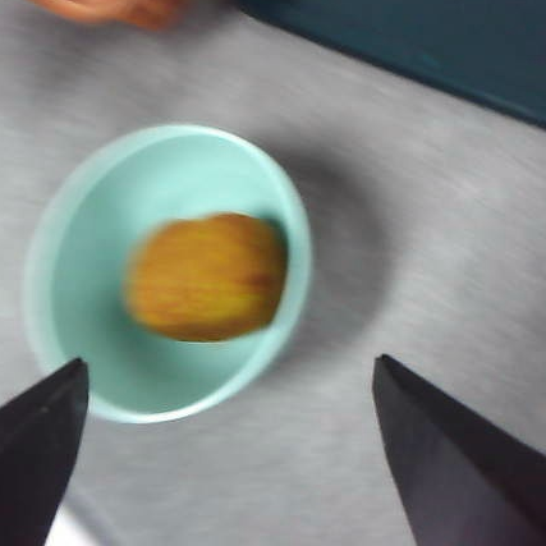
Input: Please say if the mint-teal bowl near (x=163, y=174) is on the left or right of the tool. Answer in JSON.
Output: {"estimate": "left"}
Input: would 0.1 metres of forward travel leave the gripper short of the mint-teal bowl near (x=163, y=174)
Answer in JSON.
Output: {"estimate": true}
